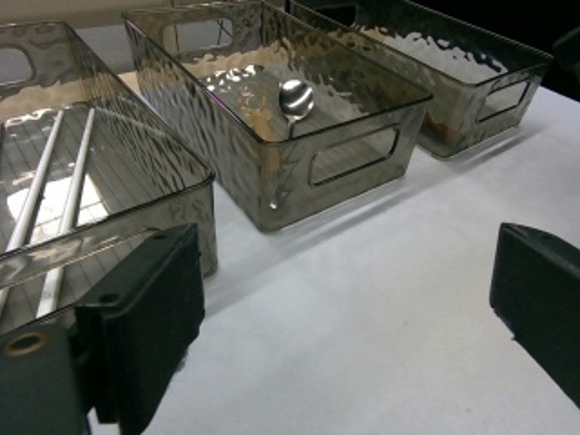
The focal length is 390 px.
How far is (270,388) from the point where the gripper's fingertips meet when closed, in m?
0.123

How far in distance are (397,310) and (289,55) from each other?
1.031ft

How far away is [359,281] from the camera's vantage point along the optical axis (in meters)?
0.256

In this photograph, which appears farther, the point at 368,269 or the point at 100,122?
the point at 100,122

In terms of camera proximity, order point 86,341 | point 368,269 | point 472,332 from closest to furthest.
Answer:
point 86,341 → point 472,332 → point 368,269

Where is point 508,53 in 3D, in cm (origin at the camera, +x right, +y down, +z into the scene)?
(24.3, -18.2, 41.8)

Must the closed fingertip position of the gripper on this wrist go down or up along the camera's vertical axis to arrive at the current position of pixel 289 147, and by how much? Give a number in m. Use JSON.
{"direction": "up", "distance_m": 0.050}

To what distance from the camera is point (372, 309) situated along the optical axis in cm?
24.1

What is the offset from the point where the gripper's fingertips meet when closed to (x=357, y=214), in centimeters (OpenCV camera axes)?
(3.6, -1.0, 19.1)

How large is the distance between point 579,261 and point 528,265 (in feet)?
0.033

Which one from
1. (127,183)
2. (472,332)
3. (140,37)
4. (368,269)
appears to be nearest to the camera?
(472,332)

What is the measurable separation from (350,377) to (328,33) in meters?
0.357

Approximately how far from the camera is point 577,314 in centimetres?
6.7

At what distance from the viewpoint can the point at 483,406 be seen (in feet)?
0.651

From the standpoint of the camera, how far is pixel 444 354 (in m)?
0.220

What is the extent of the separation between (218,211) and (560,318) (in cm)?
25.0

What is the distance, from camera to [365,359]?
21.6 centimetres

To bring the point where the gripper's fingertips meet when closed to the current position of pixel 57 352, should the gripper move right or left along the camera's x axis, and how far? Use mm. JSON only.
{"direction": "left", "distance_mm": 52}

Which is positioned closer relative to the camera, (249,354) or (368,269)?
(249,354)

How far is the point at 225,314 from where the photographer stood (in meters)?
0.233

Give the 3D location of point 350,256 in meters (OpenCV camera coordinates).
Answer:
(0.043, 0.027, 0.272)

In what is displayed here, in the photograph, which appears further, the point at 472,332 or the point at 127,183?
the point at 127,183

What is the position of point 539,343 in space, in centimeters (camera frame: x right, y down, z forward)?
(5.2, 2.6, 7.7)

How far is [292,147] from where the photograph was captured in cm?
23.9

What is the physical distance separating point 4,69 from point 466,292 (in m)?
0.406

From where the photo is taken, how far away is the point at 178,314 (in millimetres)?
85

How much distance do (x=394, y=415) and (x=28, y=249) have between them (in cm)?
18.2
